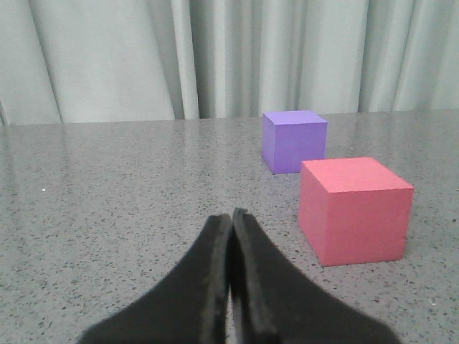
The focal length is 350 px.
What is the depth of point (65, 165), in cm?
44.2
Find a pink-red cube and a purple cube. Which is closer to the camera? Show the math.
Pink-red cube: pixel (354, 209), depth ≈ 23.8 cm
Purple cube: pixel (293, 140), depth ≈ 39.5 cm
Compare the depths: 23.8 < 39.5
Closer to the camera: pink-red cube
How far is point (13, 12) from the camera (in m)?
0.551
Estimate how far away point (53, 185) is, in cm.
38.8
